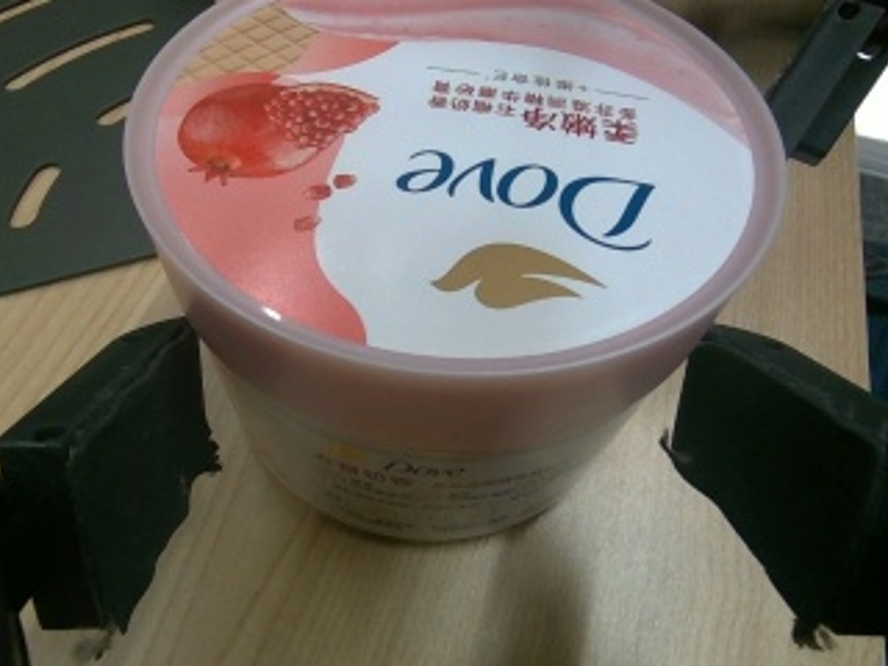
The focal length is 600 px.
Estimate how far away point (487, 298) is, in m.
0.07
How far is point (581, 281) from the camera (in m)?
0.07
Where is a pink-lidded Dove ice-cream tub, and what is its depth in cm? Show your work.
Location: (462, 209)
Edges: (167, 270), (750, 270)
Apparent size = 750 − 167 = 583 px
Real size ≈ 6.7 cm
Distance = focal length × real size / apparent size = 600 × 6.7 / 583 = 6.9 cm
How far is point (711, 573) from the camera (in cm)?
12.4
